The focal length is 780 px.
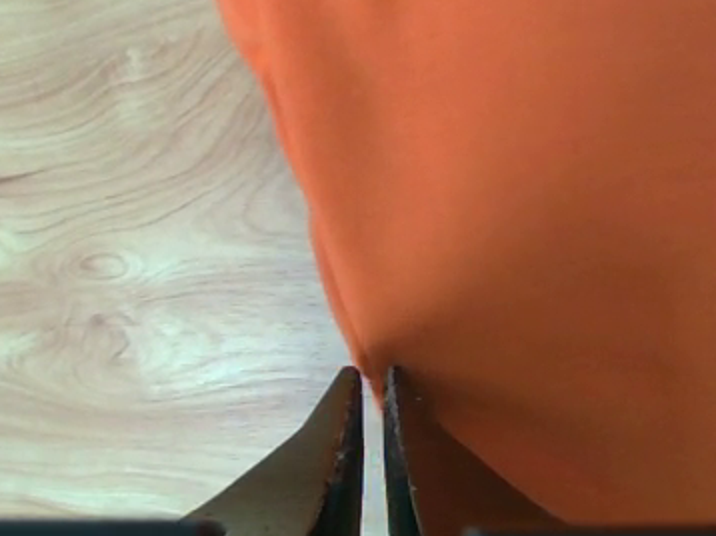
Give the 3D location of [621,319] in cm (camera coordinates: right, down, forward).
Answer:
(4.6, 0.9, 13.3)

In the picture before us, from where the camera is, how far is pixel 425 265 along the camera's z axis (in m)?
0.143

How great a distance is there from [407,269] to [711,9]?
6.6 cm

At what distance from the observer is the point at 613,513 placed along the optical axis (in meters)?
0.146

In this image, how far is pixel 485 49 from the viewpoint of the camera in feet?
0.412

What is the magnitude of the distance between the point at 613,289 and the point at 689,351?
0.65 inches

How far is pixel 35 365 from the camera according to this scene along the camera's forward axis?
19.6 centimetres

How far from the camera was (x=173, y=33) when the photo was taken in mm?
154

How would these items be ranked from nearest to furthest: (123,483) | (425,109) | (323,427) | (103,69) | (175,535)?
(175,535)
(323,427)
(425,109)
(103,69)
(123,483)

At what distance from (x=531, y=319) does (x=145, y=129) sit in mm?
88

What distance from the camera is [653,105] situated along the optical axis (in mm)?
119

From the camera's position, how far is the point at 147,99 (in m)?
0.161

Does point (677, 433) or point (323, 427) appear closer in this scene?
point (323, 427)

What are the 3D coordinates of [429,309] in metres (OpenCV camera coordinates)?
(0.013, 0.008, 0.145)

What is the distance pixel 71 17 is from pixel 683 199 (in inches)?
4.93

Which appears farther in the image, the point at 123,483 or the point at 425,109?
the point at 123,483

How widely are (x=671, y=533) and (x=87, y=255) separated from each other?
0.165 m

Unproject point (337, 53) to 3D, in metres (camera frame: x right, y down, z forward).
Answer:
(-0.004, -0.037, 0.135)

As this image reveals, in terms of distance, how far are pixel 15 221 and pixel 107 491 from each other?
0.072 metres

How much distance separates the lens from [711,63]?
0.372ft

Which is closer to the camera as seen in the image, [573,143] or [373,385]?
[573,143]

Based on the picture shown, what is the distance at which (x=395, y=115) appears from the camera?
13.6 centimetres

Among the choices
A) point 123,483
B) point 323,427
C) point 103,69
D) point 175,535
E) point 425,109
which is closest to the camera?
point 175,535
